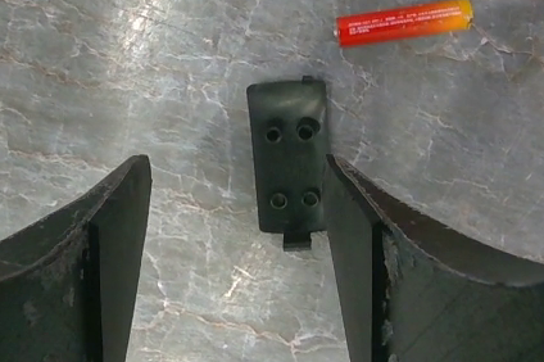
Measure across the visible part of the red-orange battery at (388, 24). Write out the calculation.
True size ≈ 4.3 cm
Edges: (336, 33), (472, 12)
Size in the image = √((472 − 336)² + (33 − 12)²) = 138 px
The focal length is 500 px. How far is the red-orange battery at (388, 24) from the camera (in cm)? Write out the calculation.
Depth = focal length × true size / size in the image = 500 × 4.3 / 138 = 15.6 cm
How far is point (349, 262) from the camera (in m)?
0.116
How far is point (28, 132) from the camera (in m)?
0.192
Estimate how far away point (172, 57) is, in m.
0.181
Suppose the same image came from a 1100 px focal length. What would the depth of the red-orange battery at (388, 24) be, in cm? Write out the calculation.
Depth = focal length × true size / size in the image = 1100 × 4.3 / 138 = 34.3 cm
